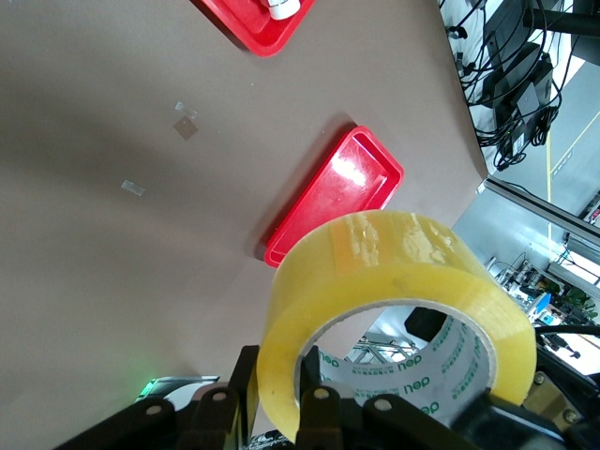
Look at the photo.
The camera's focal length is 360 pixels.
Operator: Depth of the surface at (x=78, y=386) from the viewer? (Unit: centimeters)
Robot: 65.2 centimeters from the camera.
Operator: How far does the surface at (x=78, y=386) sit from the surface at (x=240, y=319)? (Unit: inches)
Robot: approx 13.1 inches
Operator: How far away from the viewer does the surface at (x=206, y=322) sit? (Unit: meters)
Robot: 0.777 meters or so.
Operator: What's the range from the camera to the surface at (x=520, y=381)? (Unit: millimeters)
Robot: I'd estimate 142 millimeters.
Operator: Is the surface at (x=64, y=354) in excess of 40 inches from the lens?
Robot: no
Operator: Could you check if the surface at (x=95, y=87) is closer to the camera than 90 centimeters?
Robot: yes
